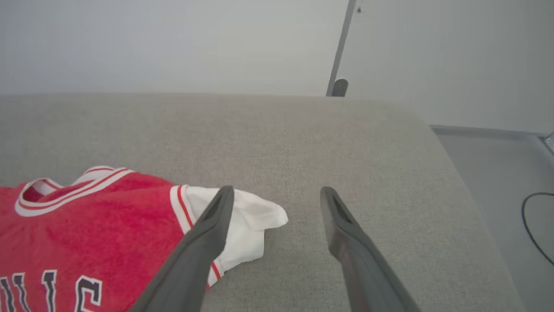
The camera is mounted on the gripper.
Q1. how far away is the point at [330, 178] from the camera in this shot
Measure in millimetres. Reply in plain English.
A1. The camera depth at the point at [330, 178] is 301 mm.

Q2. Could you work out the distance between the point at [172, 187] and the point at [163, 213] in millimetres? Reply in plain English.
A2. Between the point at [172, 187] and the point at [163, 213], the distance is 26 mm.

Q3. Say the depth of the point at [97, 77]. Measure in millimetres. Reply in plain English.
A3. Seen from the camera, the point at [97, 77] lies at a depth of 587 mm.

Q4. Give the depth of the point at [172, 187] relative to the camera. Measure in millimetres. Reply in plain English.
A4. The camera's distance to the point at [172, 187] comes out to 212 mm.

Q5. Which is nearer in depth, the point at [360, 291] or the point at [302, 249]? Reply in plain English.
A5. Of the point at [360, 291] and the point at [302, 249], nearest the camera position is the point at [360, 291].

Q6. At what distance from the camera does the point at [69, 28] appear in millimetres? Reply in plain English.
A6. The point at [69, 28] lies at roughly 494 mm from the camera.

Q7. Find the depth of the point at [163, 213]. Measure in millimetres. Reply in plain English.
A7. In this image, the depth of the point at [163, 213] is roughly 200 mm.

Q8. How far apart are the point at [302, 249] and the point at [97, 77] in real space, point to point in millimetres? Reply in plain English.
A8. Between the point at [302, 249] and the point at [97, 77], the distance is 699 mm.

